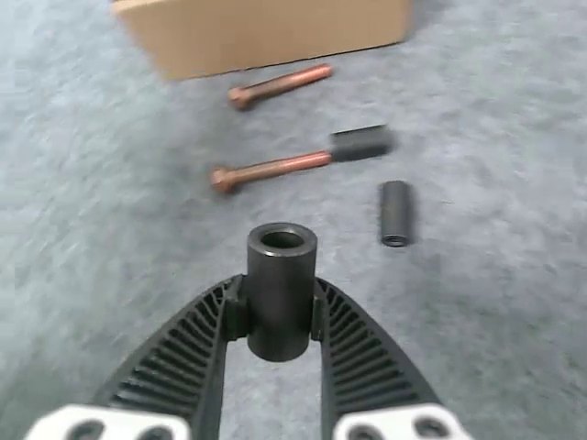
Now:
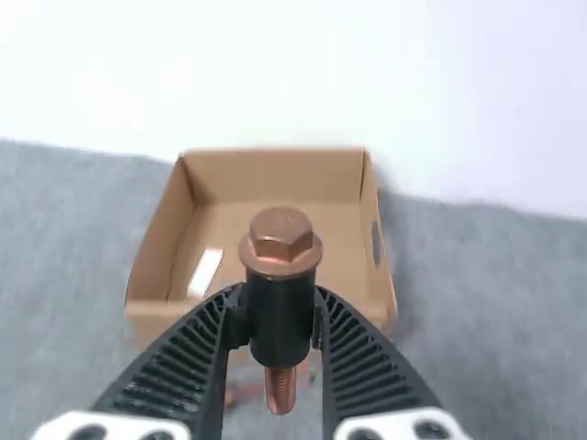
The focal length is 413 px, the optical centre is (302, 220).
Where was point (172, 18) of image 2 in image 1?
out of view
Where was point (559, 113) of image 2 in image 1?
out of view
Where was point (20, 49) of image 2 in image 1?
out of view
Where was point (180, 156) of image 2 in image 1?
out of view
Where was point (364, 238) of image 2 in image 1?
out of view
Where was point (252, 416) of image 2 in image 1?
[278, 115]
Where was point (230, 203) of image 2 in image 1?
out of view
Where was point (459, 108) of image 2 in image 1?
out of view
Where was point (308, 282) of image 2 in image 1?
on the gripper
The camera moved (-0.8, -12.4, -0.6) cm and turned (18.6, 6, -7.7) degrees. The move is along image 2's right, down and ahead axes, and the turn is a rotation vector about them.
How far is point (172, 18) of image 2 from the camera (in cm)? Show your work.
Same point in image 1: out of view, so can't triangulate
Depth by eye ≈ 38.6 cm
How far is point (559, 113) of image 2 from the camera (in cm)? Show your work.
Same point in image 1: out of view, so can't triangulate
Depth by eye ≈ 36.6 cm
